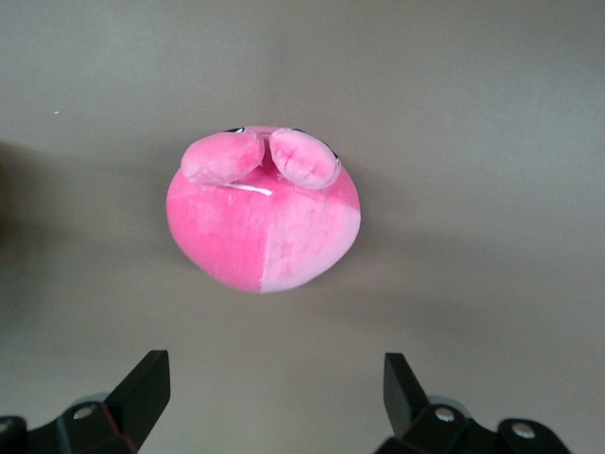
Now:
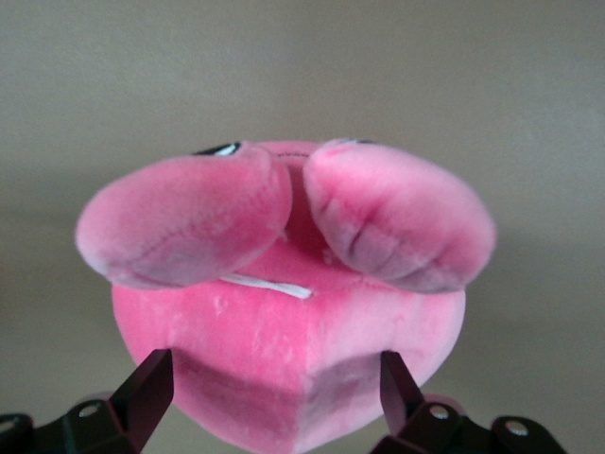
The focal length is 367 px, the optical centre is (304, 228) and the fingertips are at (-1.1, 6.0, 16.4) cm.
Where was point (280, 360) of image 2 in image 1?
[258, 223]
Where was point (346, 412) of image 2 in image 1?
[289, 260]
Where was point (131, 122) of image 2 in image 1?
[168, 109]
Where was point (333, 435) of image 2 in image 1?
[283, 273]
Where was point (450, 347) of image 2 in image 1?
[350, 239]
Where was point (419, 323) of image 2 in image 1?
[324, 216]
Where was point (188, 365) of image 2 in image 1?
[213, 233]
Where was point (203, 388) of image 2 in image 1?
[221, 245]
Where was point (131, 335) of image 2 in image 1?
[181, 222]
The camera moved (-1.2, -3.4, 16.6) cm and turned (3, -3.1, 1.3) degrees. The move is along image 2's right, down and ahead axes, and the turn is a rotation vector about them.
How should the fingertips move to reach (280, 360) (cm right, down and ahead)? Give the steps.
Match in image 1: (258, 223)
Lens distortion: small
With the camera's turn undone = (258, 223) rotated by (-3, 3.1, -1.3) degrees = (278, 243)
Parallax in y = 243 - 360 = -117 px
Pixels from centre = 243 - 228 = 15 px
Depth = (focal length · move down - pixels from centre · move ahead) / parallax = (367 · (-3.4) - 15 · 16.6) / (-117) = (-1247.8 - 249) / (-117) = -1496.8 / (-117) = 12.8 cm
Right of the camera = (x - centre x) · depth / focal length = (280 - 304) · 12.8 / 367 = -0.8 cm
Down from the camera = (y - centre y) · depth / focal length = (360 - 228) · 12.8 / 367 = 4.6 cm
Offset = (right, down, depth) - fingertips = (-0.8, 4.6, 12.8) - (-1.1, 6.0, 16.4) = (0.3, -1.4, -3.6) cm
Between the fingers? maybe
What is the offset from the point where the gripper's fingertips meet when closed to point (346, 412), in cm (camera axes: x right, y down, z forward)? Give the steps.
Match in image 1: (289, 260)
Lens distortion: small
With the camera's turn undone = (289, 260) rotated by (-3, 3.1, -1.3) degrees = (310, 280)
Parallax in y = 280 - 412 = -132 px
Pixels from centre = 280 - 228 = 52 px
Depth = (focal length · move down - pixels from centre · move ahead) / parallax = (367 · (-3.4) - 52 · 16.6) / (-132) = (-1247.8 - 863.2) / (-132) = -2111 / (-132) = 16.0 cm
Right of the camera = (x - centre x) · depth / focal length = (346 - 304) · 16.0 / 367 = 1.8 cm
Down from the camera = (y - centre y) · depth / focal length = (412 - 228) · 16.0 / 367 = 8.0 cm
Offset = (right, down, depth) - fingertips = (1.8, 8.0, 16.0) - (-1.1, 6.0, 16.4) = (2.9, 2.0, -0.4) cm
Between the fingers? no
